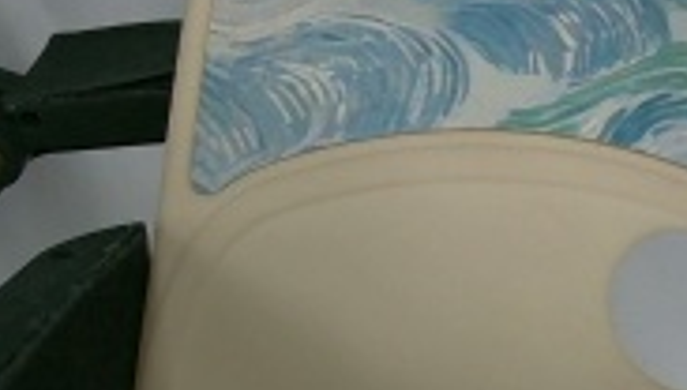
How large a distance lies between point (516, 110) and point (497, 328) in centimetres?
2.2

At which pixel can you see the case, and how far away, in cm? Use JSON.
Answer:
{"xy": [467, 5], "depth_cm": 8.8}

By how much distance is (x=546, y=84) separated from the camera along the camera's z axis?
0.084 meters

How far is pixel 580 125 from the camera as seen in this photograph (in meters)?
0.082

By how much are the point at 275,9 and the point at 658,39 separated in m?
0.042

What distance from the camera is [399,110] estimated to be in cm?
8.5

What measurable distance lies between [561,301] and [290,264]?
2.7 cm

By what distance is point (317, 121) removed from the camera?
0.281 ft

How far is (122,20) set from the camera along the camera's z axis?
269mm

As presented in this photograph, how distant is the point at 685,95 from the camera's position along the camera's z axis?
0.085 meters

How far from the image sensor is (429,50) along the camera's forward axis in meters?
0.087

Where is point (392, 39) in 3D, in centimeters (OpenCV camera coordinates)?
(0.5, -1.7, 8.8)

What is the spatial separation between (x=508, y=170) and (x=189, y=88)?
0.035 meters

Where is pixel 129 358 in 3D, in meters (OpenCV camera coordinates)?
(-0.021, 0.016, 0.083)

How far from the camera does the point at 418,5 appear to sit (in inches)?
3.50
